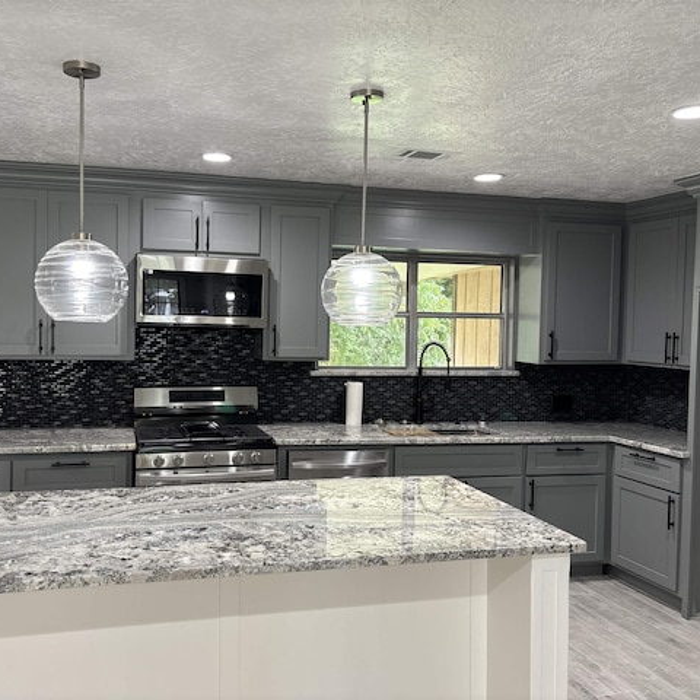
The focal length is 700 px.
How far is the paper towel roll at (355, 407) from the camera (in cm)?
452.7
